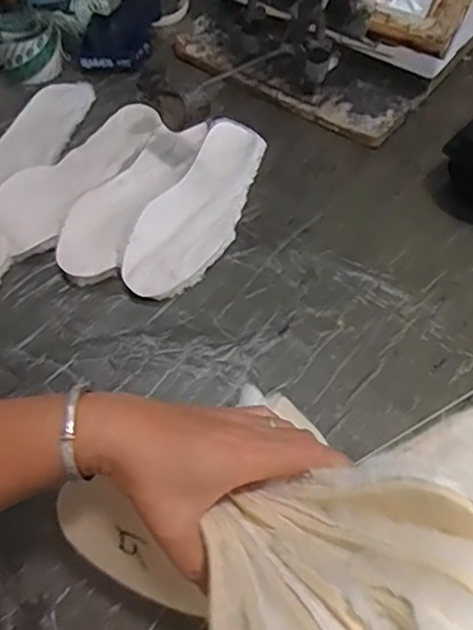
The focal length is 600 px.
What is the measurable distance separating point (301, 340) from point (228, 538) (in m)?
0.29

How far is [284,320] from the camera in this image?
603 mm

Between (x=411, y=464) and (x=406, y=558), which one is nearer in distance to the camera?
(x=406, y=558)

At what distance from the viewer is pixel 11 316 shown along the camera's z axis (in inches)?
24.19

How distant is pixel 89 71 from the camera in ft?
2.80

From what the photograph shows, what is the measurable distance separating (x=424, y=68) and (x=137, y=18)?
386mm

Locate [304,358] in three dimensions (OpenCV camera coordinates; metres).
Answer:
(0.066, 0.043, 0.577)

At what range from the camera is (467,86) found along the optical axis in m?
0.81

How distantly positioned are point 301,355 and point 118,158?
33.8 cm

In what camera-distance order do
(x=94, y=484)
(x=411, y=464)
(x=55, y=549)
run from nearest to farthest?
(x=411, y=464)
(x=94, y=484)
(x=55, y=549)

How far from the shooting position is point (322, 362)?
573 mm

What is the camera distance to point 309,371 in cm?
56.9

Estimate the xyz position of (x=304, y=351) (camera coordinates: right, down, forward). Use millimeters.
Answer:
(66, 37, 581)

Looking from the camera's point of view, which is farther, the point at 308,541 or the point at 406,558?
the point at 308,541

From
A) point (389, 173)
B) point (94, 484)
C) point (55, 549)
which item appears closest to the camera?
point (94, 484)

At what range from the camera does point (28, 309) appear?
0.62 meters

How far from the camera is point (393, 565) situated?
10.12 inches

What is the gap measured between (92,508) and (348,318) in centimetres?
32.1

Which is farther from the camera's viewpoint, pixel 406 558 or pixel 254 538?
pixel 254 538

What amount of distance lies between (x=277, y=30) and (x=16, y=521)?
0.66 metres

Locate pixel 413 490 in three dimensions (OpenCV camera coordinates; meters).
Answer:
(0.086, 0.085, 0.282)

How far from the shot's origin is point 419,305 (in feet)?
1.99

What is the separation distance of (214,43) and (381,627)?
2.634ft
